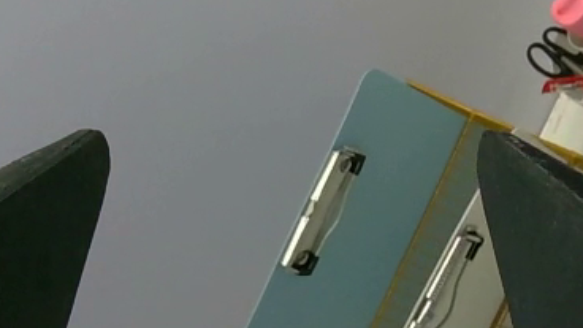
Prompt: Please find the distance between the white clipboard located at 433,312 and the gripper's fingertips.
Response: ~240mm

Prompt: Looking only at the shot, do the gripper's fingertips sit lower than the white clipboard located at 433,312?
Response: no

